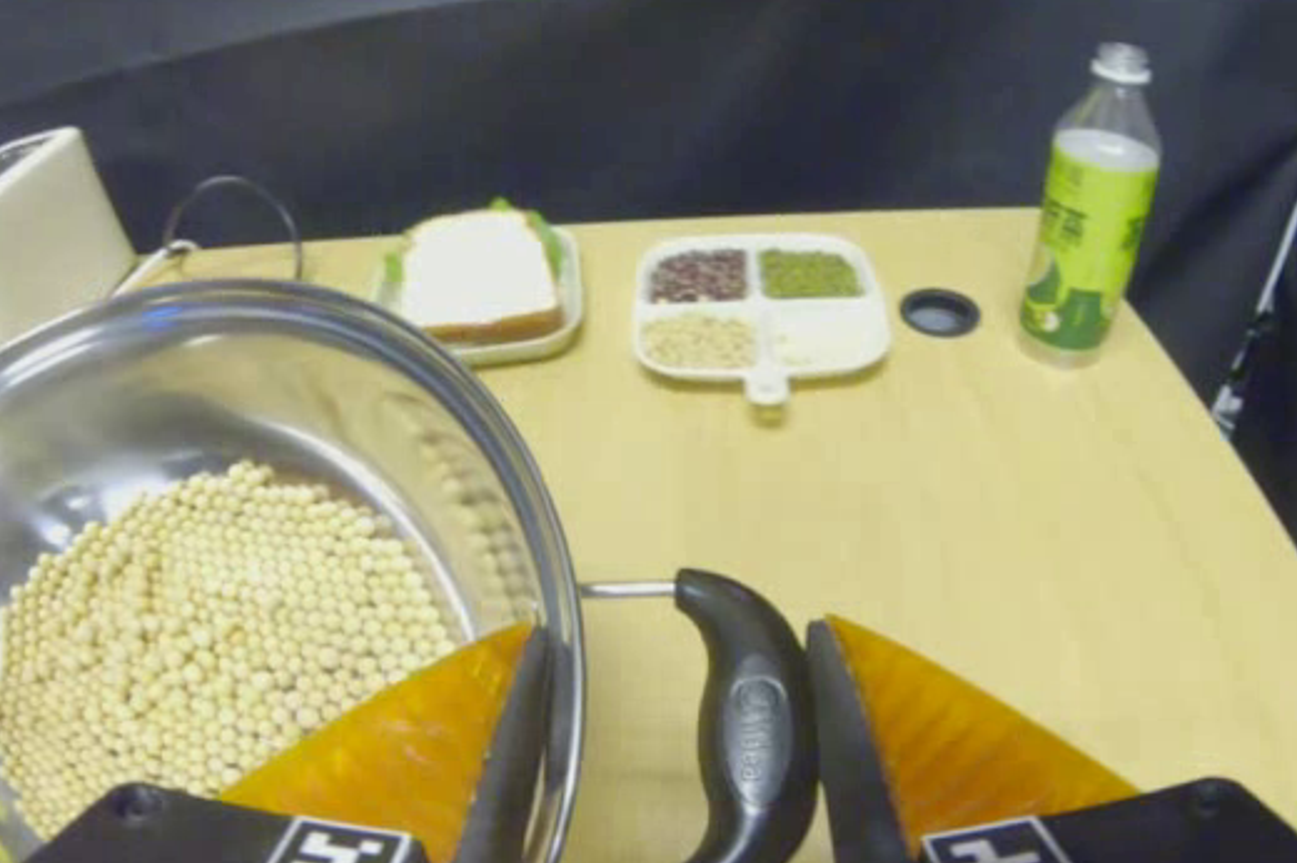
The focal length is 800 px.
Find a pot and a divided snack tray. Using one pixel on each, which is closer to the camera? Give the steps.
Pot: pixel (190, 380), depth ≈ 23.5 cm
Divided snack tray: pixel (821, 335), depth ≈ 47.7 cm
Depths: 23.5 < 47.7
Closer to the camera: pot
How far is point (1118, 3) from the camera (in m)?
0.610
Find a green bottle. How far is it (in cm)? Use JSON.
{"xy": [1111, 135], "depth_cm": 36.4}
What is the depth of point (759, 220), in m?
0.625
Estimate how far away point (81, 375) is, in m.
0.225
